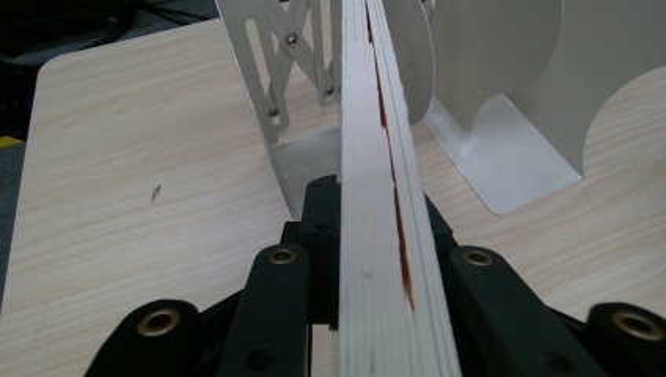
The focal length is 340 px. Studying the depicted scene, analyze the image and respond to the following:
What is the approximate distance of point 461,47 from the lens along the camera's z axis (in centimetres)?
24.5

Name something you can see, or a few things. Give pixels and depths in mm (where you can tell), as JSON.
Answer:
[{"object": "divider", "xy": [509, 102], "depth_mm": 313}, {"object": "rack", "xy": [269, 87]}]

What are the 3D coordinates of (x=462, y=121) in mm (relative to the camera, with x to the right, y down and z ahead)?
(104, -54, 273)

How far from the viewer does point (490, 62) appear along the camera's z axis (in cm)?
22.2

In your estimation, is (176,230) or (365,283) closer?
(365,283)

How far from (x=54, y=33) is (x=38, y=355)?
1.825 metres

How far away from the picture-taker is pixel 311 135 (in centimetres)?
30.2

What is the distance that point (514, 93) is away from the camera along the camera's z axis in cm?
30.5

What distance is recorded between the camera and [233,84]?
0.340m

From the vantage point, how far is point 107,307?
0.233 meters

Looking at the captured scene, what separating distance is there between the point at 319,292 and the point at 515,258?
21.0 cm

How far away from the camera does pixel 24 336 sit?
0.225 meters

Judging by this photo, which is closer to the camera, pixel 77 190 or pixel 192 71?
pixel 77 190

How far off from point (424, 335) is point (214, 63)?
0.365 meters

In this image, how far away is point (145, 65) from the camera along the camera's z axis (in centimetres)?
36.1

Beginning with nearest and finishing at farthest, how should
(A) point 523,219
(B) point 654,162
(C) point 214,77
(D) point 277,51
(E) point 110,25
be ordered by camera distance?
1. (D) point 277,51
2. (A) point 523,219
3. (B) point 654,162
4. (C) point 214,77
5. (E) point 110,25

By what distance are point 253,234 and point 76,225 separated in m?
0.143

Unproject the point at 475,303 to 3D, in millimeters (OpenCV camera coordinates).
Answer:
(26, 21, 62)
